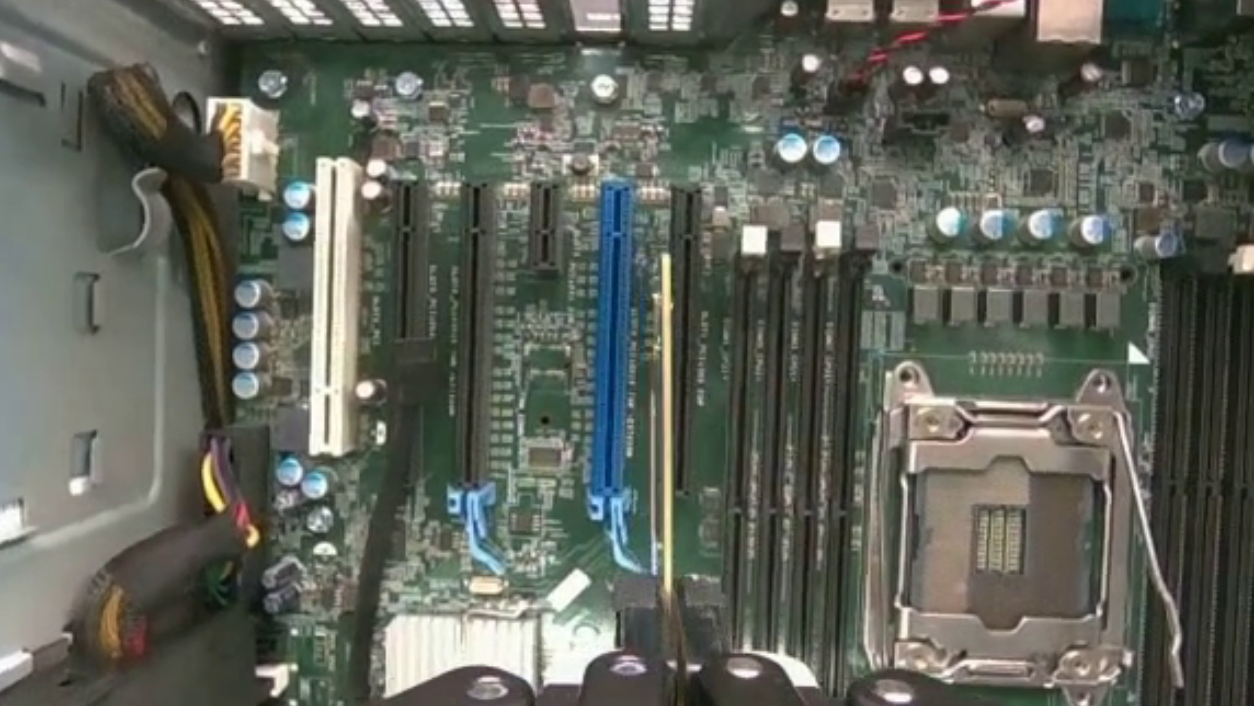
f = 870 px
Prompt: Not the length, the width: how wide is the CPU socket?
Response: 7.6 centimeters

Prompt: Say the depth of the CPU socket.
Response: 25.2 centimeters

